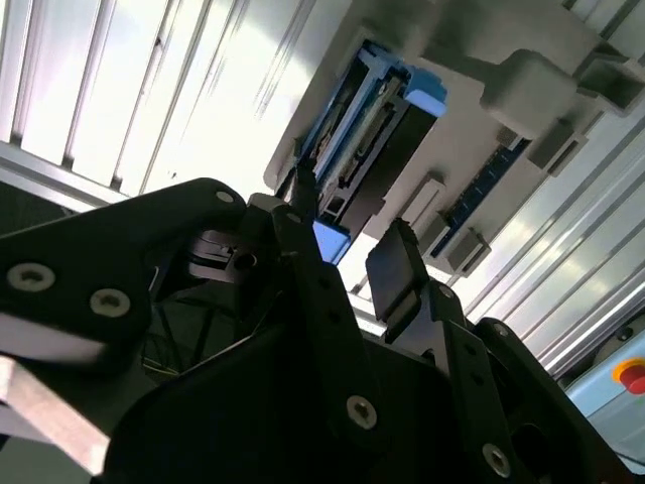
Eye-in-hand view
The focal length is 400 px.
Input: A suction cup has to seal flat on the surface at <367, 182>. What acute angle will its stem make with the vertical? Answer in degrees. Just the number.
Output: 4
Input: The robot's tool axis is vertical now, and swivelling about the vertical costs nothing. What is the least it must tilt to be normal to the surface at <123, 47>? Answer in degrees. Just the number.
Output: 0
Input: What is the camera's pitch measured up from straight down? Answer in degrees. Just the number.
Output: 30
